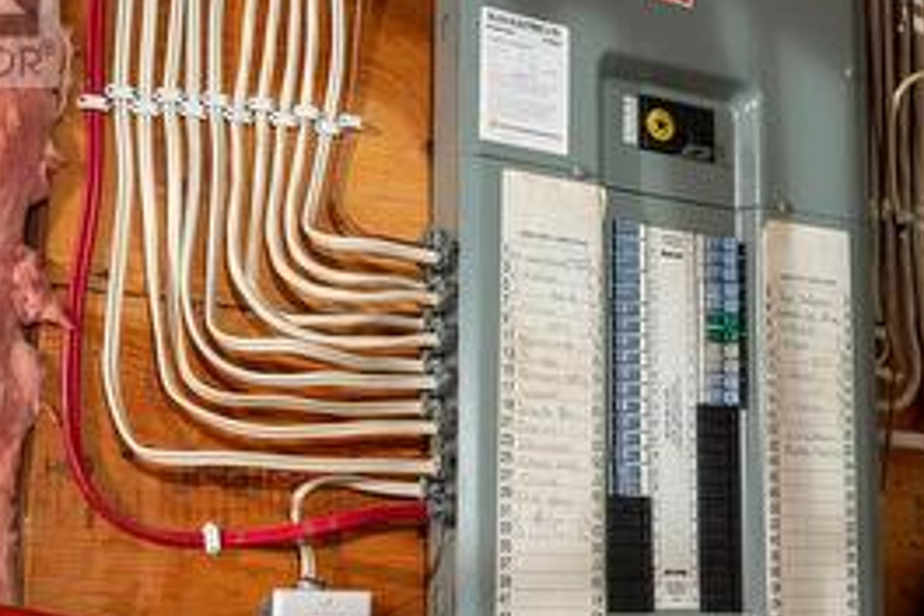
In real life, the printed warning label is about 0.10 metres long.
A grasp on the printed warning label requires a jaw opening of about 0.06 metres.
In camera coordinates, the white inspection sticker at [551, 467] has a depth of 1.35 metres.
